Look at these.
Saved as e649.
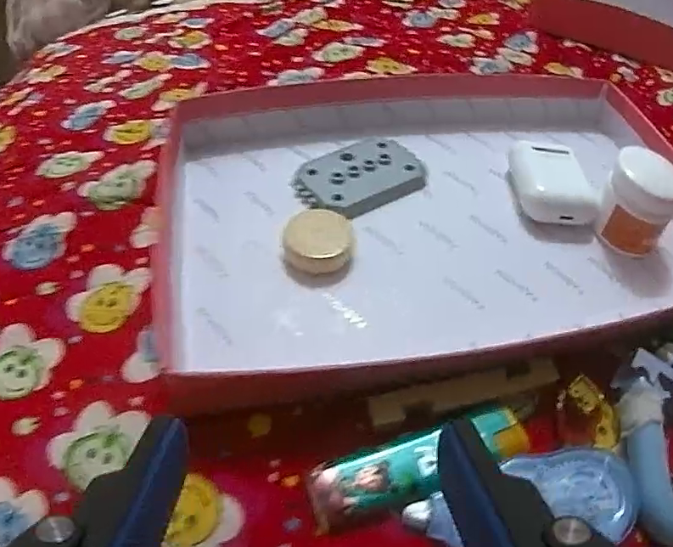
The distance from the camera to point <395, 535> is 6 inches.
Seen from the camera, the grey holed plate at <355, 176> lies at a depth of 10 inches.
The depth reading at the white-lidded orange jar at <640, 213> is 9 inches.
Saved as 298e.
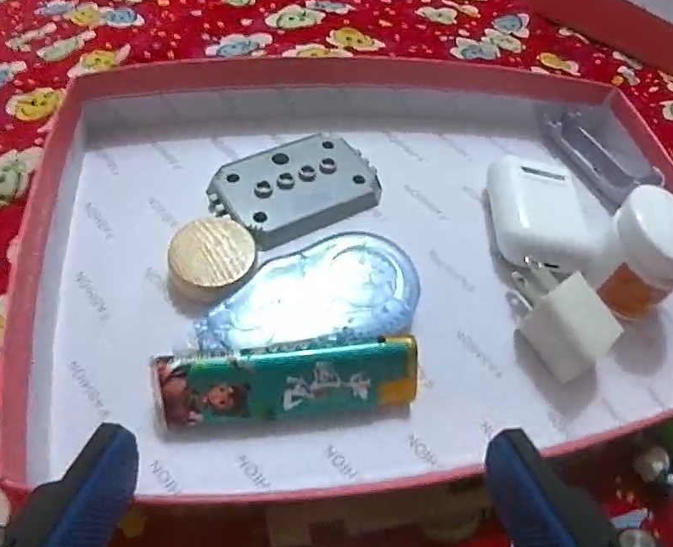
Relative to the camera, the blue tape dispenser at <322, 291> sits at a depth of 7 inches.
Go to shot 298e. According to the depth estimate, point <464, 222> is 8 inches from the camera.
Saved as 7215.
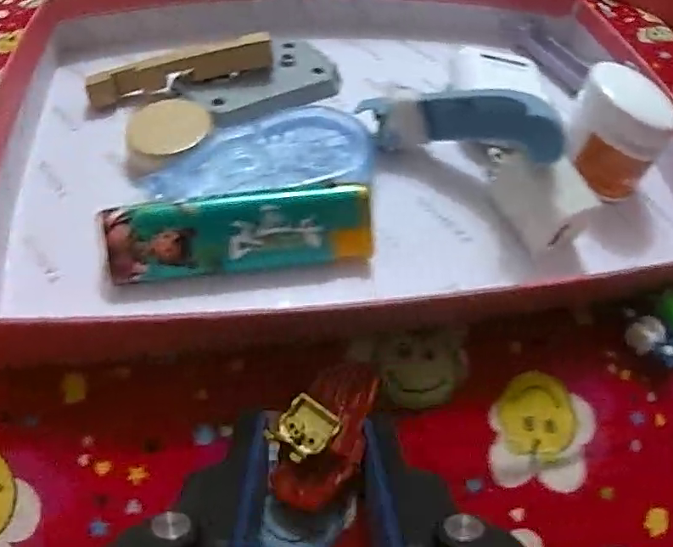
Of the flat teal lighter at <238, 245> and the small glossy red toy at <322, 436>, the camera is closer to the small glossy red toy.
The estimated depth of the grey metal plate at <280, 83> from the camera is 8 inches.
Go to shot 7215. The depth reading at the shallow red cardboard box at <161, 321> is 4 inches.
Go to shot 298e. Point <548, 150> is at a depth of 10 inches.
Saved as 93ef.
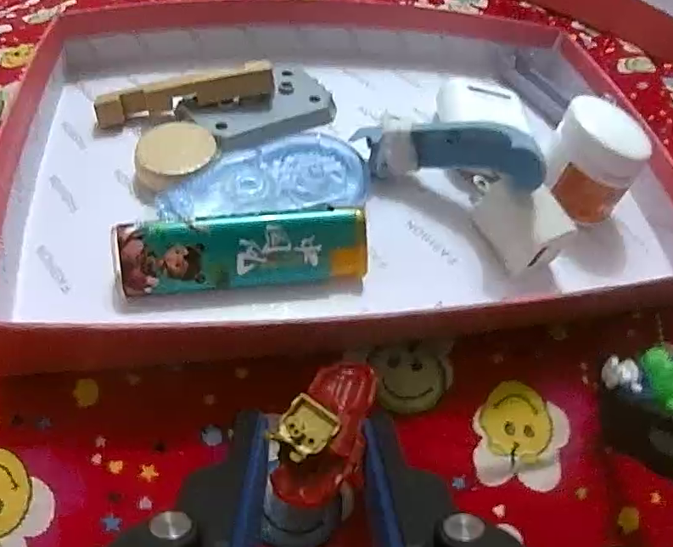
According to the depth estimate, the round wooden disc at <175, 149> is 7 inches from the camera.
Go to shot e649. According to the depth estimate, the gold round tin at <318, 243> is 9 inches from the camera.
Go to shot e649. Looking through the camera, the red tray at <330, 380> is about 7 inches away.
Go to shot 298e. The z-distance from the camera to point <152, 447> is 6 inches.
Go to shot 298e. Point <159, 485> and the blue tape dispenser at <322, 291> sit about 3 inches from each other.
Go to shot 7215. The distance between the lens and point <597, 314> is 6 inches.
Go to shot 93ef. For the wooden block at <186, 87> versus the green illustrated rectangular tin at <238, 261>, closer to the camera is the green illustrated rectangular tin.
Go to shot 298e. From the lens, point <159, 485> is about 5 inches away.
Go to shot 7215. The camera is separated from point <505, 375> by 6 inches.
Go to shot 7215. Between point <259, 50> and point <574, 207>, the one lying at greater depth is point <259, 50>.
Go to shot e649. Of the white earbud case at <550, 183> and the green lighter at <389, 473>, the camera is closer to the green lighter.
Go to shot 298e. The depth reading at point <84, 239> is 7 inches.
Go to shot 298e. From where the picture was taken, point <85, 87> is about 8 inches away.
